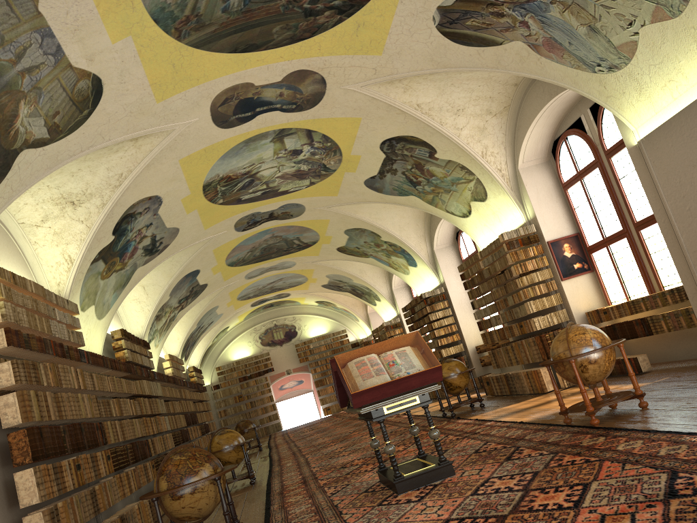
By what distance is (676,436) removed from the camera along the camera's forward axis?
20.6ft

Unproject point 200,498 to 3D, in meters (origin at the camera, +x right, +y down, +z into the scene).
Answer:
(-1.84, 2.79, 7.50)

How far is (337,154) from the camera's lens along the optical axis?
15882mm

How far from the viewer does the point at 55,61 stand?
8.12 metres

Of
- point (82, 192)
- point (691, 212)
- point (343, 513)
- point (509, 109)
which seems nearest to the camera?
point (343, 513)

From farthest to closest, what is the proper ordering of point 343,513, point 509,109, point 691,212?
point 509,109 > point 691,212 > point 343,513

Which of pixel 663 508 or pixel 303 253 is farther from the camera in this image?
pixel 303 253

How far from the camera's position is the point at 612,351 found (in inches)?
340

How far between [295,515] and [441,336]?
637 inches

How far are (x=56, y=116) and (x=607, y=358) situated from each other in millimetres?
8780

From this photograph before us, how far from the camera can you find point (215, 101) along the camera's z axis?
11636 millimetres

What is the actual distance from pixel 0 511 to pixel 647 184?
1141cm

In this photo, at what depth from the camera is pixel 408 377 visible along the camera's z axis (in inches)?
306

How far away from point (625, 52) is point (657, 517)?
7616 mm

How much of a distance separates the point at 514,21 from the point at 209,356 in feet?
104

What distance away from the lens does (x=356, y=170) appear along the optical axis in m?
17.0

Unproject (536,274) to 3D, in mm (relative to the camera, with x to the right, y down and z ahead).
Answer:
(4409, 12, 14190)

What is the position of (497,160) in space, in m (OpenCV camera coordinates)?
(3.61, -2.75, 14.65)

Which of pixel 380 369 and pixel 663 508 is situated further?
pixel 380 369

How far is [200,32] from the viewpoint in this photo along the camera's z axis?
9451 mm

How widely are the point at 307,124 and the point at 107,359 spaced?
7.22 meters

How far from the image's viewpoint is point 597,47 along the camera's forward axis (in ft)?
31.8

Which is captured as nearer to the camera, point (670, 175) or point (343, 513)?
point (343, 513)
